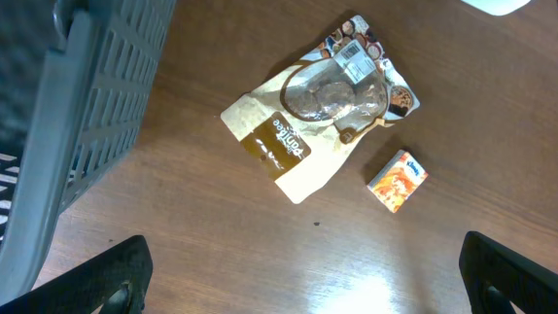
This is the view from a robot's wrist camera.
Tell the distance of the fingers tips to the packet seen at (299,122). Answer in a sentence.
The packet seen at (299,122) is located 318 mm from the end effector's fingertips.
